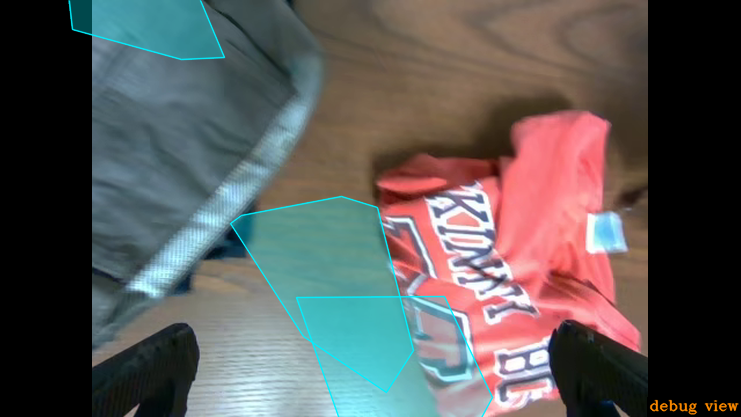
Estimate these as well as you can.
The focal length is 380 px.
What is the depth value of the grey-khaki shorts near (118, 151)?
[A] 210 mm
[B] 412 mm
A
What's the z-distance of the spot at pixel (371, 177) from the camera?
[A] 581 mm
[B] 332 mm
B
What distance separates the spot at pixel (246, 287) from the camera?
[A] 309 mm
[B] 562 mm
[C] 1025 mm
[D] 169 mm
A
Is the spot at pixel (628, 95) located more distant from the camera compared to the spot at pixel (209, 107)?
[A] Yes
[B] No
A
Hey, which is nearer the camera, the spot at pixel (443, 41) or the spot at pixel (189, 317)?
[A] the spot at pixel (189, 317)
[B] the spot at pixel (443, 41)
A
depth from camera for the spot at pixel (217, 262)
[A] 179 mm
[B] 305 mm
B
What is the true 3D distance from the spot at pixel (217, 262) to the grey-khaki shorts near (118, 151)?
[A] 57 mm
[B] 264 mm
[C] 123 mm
C
